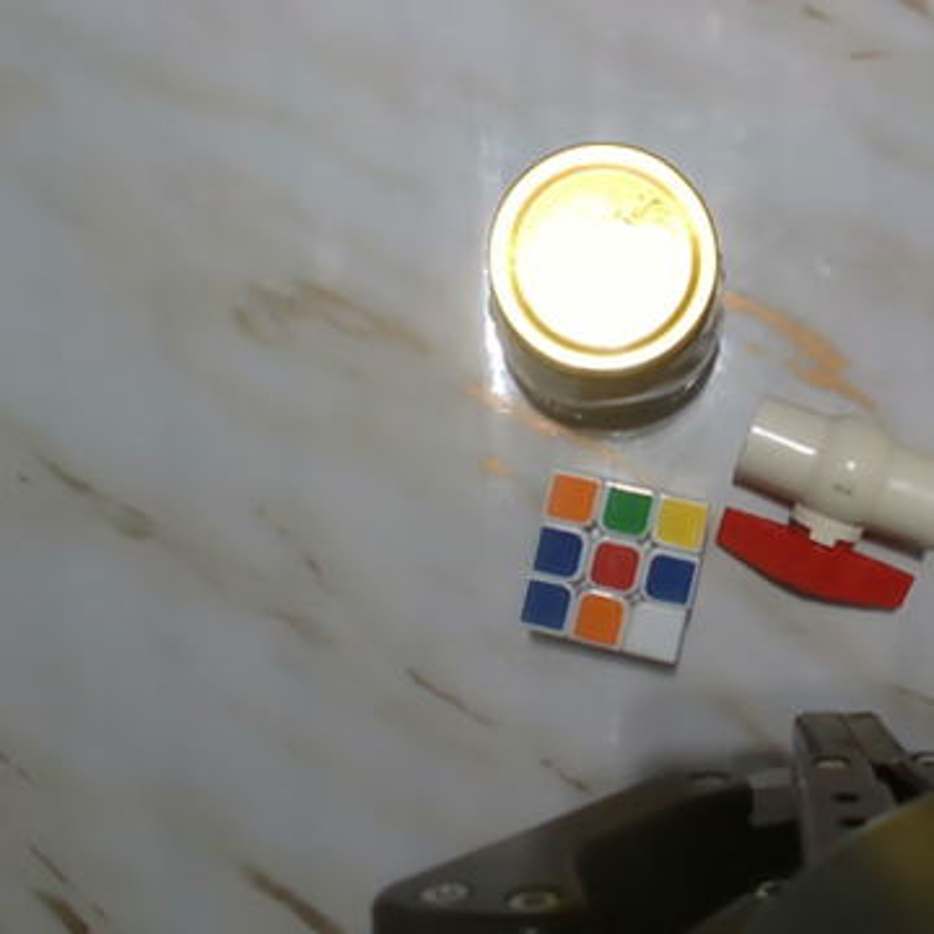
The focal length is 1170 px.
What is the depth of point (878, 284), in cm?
44.6
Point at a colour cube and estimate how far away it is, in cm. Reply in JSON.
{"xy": [618, 543], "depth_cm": 38.6}
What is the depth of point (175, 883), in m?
0.436
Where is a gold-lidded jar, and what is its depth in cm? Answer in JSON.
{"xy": [603, 232], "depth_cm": 35.7}
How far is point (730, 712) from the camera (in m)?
0.439
